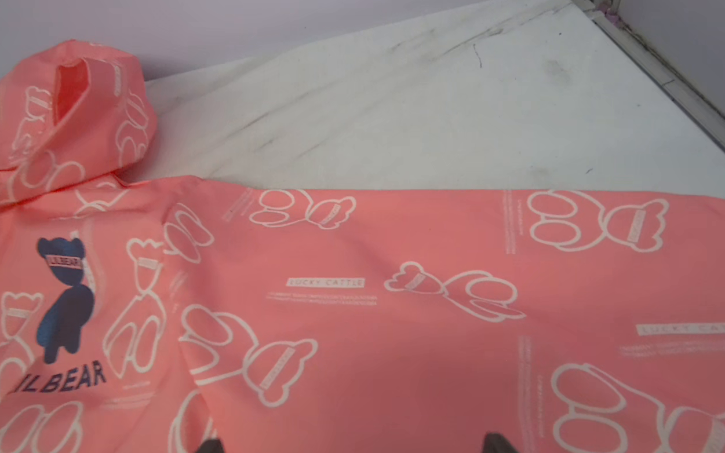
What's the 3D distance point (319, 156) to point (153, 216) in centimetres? 13 centimeters.
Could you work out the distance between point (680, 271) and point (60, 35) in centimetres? 57 centimeters.
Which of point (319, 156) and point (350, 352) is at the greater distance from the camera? Point (319, 156).
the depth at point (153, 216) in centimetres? 23 centimeters.
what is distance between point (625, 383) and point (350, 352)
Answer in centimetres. 12 centimeters.
